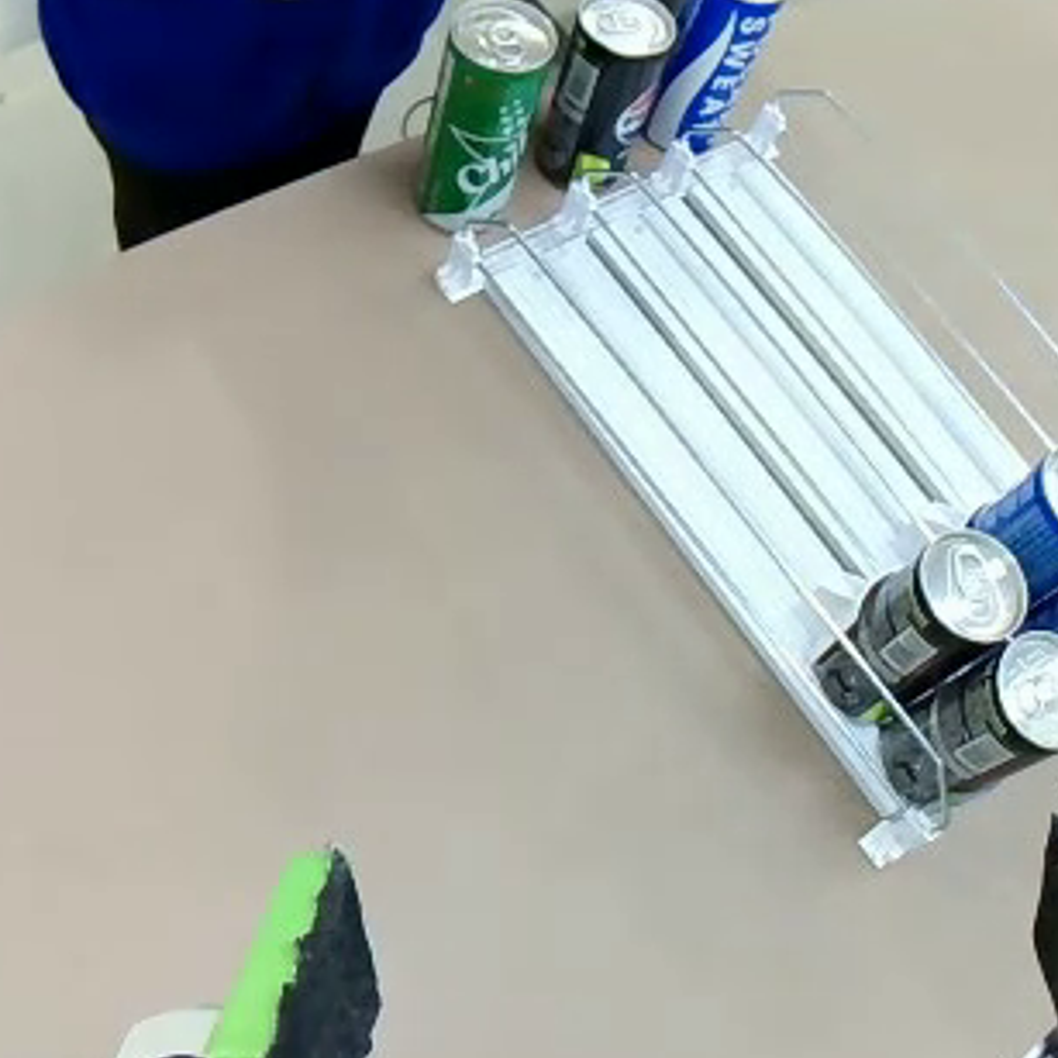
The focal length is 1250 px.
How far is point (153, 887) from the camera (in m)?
0.492
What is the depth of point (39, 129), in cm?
165.7
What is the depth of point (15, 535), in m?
0.536
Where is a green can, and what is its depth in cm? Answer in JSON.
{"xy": [497, 53], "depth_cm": 56.2}
